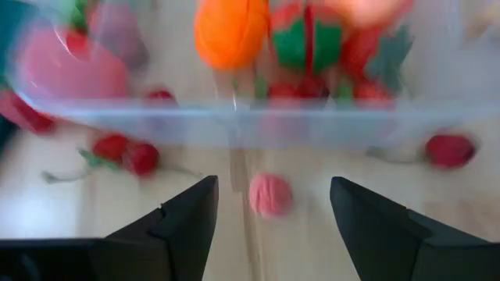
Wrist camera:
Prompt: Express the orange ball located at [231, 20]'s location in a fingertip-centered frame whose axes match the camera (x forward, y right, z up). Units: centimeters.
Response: (2.7, -2.1, 8.6)

